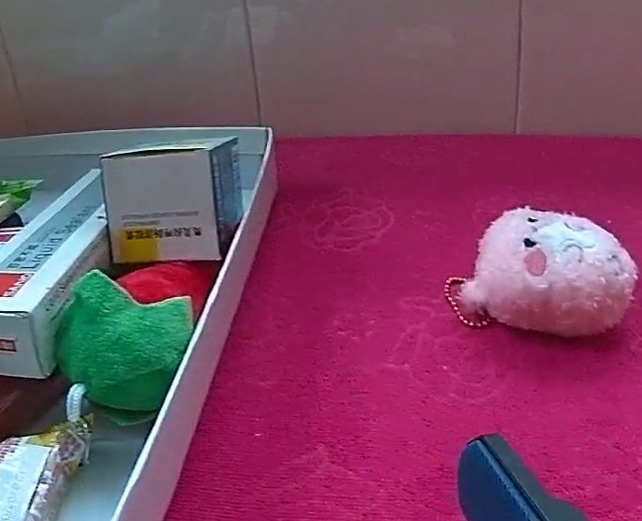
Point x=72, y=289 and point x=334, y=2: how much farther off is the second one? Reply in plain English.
The gap is 18.6 cm.

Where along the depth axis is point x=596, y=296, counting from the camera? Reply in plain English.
That's 21.5 cm.

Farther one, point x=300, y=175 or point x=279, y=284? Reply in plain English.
Point x=300, y=175.

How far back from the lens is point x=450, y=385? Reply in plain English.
I'd say 22.2 cm.

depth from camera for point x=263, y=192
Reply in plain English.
It's about 30.4 cm away.

